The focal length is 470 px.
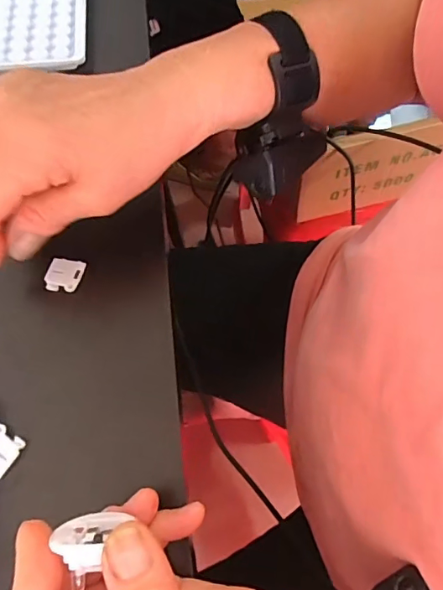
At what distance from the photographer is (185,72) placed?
250mm

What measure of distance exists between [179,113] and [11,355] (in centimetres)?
16.9

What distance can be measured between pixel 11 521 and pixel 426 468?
0.681 feet

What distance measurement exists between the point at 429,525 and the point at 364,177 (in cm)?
46.8

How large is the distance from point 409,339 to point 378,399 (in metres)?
0.04

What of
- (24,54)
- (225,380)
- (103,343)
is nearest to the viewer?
(103,343)

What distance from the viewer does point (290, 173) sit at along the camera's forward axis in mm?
318

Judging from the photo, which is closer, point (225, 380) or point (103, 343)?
point (103, 343)

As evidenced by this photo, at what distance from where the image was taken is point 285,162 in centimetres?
31.0

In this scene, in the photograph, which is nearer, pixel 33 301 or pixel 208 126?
pixel 208 126

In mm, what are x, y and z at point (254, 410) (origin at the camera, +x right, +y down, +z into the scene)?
(39, 128, 528)

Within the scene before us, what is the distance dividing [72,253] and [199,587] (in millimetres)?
198

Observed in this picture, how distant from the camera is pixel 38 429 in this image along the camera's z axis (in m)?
0.27

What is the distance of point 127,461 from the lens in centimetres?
26.5

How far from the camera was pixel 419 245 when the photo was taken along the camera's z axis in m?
0.23

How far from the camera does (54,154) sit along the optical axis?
0.721 ft

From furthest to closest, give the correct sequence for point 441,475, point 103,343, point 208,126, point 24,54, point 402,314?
point 24,54
point 103,343
point 208,126
point 402,314
point 441,475

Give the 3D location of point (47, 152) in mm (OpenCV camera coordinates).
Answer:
(-76, -63, 219)

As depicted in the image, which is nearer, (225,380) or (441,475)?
(441,475)

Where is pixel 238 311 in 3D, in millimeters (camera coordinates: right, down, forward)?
(22, 19, 553)

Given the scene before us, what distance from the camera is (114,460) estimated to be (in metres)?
0.27

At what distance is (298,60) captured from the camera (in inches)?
10.84

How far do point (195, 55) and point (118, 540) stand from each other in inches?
9.14
